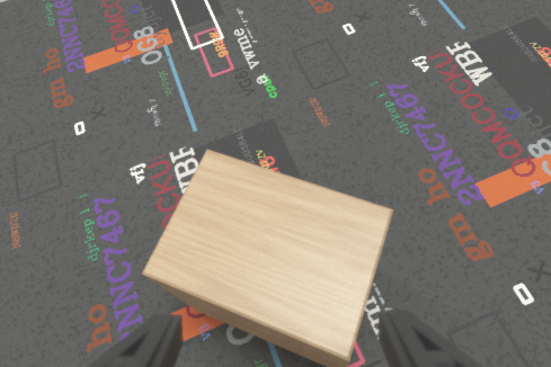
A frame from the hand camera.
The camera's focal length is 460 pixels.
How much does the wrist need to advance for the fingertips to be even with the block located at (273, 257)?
approximately 2.6 in

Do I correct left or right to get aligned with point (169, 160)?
left

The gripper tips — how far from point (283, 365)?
approximately 5.6 in

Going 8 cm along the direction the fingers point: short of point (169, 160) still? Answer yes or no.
yes

